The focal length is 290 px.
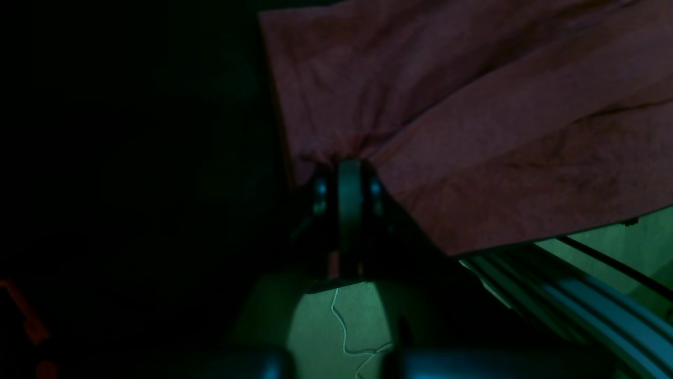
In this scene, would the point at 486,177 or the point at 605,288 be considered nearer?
the point at 486,177

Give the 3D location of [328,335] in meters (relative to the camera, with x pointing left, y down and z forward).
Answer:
(0.054, 0.591, 1.179)

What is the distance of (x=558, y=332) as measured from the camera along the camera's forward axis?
0.292m

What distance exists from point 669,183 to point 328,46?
0.303 metres

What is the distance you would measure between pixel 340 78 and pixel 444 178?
102mm

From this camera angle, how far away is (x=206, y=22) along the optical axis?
0.168m

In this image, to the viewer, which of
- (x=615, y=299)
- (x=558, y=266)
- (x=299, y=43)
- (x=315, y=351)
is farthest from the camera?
(x=315, y=351)

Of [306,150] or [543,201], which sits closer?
[306,150]

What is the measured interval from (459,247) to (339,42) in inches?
6.82

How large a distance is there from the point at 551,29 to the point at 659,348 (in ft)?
0.878

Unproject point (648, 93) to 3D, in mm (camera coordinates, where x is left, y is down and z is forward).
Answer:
(-238, -77, 216)

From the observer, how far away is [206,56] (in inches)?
6.79

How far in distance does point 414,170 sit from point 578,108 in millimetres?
124

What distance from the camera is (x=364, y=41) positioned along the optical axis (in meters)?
0.176

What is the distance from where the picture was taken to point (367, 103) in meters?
0.184

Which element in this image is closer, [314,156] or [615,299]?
[314,156]

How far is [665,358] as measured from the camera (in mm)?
218

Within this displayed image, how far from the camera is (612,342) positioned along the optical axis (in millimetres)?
237

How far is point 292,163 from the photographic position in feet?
0.616

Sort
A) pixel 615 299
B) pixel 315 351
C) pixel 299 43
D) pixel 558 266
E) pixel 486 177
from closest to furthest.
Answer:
pixel 299 43 → pixel 486 177 → pixel 615 299 → pixel 558 266 → pixel 315 351

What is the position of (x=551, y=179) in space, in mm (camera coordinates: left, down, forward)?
(-163, -10, 221)

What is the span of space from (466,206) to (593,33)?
0.137 m

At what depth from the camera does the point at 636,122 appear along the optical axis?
0.719ft
